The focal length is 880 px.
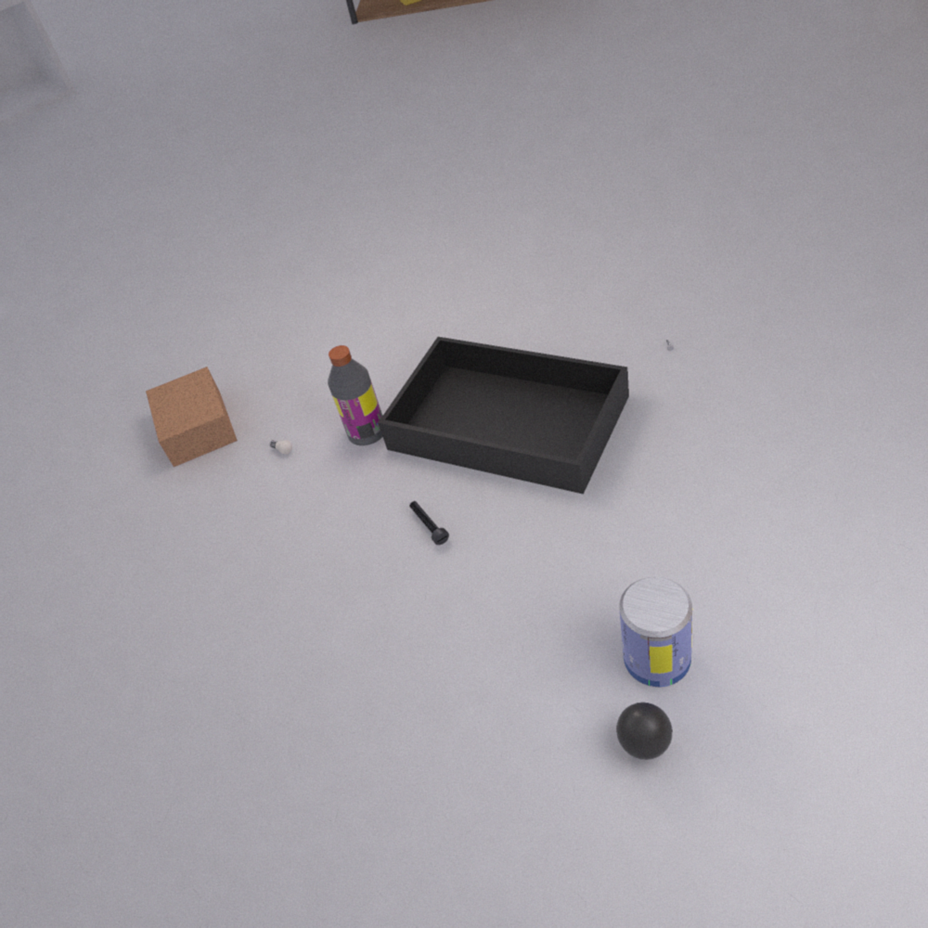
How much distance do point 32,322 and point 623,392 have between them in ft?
3.834

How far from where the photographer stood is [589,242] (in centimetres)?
156.4

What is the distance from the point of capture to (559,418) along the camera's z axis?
1271mm

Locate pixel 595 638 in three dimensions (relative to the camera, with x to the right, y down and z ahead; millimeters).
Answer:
(152, 202, 1019)

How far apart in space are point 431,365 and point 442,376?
39 millimetres

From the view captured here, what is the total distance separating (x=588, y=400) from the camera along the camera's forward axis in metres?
1.286

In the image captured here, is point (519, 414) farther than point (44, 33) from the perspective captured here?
No

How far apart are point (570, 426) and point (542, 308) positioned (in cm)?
28.7

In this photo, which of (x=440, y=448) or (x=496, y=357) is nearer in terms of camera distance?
(x=440, y=448)

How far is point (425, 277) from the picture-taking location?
1.580 m

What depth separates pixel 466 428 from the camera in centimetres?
129.1

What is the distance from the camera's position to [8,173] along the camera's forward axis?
221.2cm

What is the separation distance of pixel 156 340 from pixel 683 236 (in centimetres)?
95.2

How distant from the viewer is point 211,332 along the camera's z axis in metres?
1.578

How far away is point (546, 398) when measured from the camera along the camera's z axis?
130.5 centimetres

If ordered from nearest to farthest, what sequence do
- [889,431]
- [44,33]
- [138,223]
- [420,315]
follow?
[889,431] → [420,315] → [138,223] → [44,33]

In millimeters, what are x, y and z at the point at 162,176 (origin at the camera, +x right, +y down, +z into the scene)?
(-697, -665, 2045)
